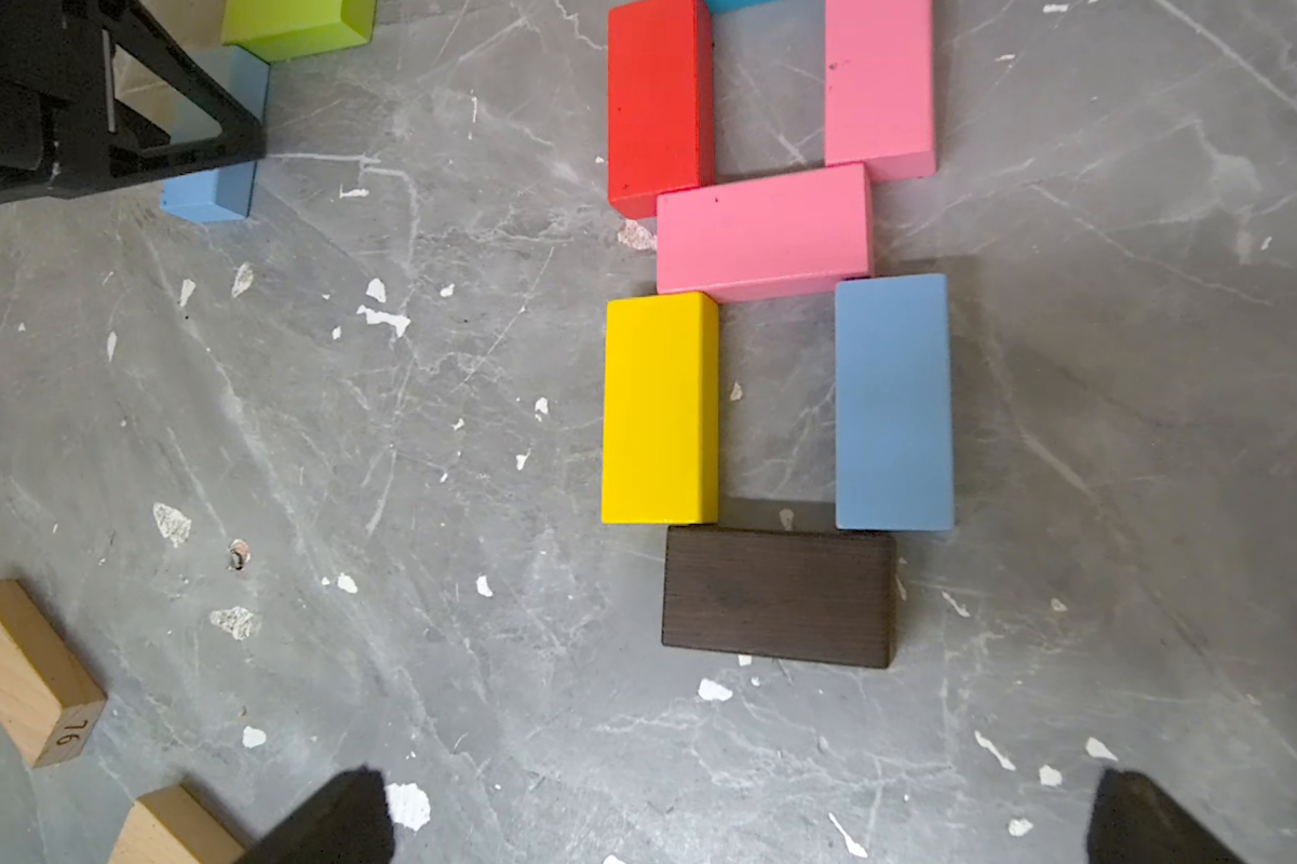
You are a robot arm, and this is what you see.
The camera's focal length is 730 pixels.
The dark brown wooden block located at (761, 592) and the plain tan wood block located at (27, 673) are 27.6 cm apart.
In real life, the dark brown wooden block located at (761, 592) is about 5.9 cm long.
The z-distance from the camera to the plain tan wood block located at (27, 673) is 26.3 cm.
